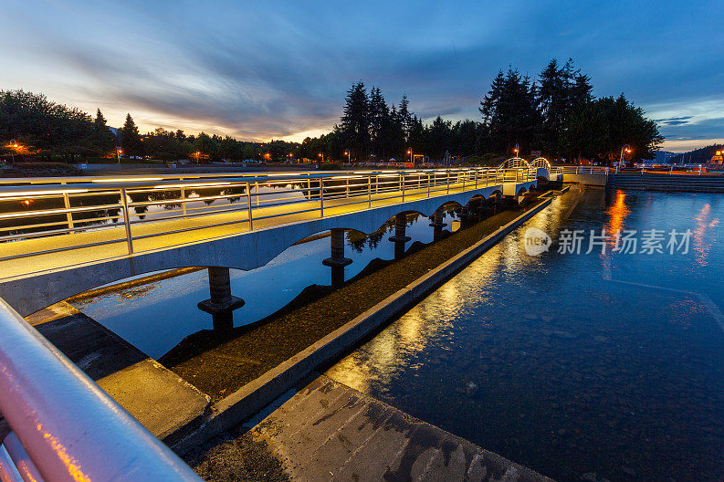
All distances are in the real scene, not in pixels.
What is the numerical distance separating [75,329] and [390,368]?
18.1ft

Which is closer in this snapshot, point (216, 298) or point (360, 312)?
point (360, 312)

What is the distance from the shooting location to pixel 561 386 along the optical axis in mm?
5146

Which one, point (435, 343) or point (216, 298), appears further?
point (216, 298)

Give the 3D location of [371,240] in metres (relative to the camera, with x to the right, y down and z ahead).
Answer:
(0.45, -0.02, 17.58)

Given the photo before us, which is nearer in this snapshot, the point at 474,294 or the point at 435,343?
the point at 435,343

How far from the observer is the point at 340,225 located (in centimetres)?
1051

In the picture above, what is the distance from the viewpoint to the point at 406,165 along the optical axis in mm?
67724

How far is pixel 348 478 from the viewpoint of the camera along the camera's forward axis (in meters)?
3.61

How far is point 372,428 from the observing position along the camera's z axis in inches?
168

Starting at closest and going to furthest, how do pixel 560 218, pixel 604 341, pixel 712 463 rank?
pixel 712 463
pixel 604 341
pixel 560 218

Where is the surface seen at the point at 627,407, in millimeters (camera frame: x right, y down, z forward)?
(3601, 2260, 4737)

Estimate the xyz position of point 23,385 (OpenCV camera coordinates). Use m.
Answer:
(-0.64, 0.28, 0.66)

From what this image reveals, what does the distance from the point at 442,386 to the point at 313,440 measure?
6.83ft

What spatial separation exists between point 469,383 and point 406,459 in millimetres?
1809

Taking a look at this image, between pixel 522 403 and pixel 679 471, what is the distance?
1.63m

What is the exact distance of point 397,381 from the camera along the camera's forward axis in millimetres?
5322

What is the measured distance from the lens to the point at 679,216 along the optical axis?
65.7ft

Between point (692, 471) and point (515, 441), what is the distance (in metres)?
1.83

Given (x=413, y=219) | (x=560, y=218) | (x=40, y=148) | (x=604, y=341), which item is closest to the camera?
(x=604, y=341)

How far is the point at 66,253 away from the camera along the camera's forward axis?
6026 millimetres

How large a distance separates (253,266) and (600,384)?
6.69 m

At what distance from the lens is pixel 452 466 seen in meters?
3.74
